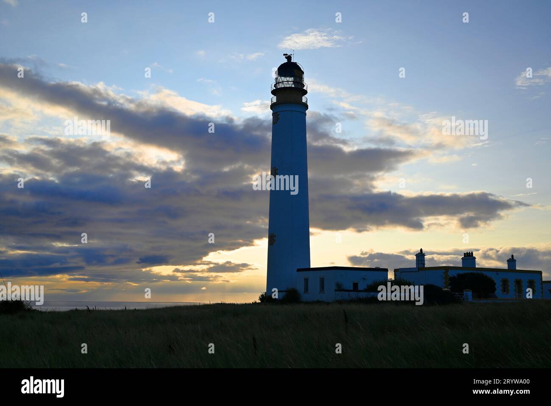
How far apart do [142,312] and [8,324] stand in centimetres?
823

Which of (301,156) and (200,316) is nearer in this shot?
(200,316)

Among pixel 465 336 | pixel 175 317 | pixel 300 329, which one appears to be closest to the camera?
pixel 465 336

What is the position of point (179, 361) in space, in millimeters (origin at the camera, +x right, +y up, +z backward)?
(-1997, -3297, -9781)

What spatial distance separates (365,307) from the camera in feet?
69.9

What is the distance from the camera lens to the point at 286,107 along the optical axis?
38562 mm

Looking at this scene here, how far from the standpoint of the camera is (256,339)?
12.4 meters

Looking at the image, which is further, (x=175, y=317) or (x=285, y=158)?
(x=285, y=158)

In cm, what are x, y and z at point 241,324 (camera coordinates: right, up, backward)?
(-123, -441, -1712)

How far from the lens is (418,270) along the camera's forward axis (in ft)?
135

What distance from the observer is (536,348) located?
8.91 m

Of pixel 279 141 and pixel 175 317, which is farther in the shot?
pixel 279 141

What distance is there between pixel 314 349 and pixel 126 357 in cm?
440

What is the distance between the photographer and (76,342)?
1402cm

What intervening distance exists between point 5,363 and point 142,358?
3.09 metres

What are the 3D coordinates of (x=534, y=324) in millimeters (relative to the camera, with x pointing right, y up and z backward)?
(6741, -3169, -12250)

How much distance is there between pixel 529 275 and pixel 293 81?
29.1 m

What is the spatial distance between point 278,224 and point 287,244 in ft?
5.76

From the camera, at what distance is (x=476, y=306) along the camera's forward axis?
1852 centimetres

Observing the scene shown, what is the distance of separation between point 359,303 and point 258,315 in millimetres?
10120

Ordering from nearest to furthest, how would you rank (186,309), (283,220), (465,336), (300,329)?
(465,336), (300,329), (186,309), (283,220)

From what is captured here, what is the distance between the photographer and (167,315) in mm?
23578
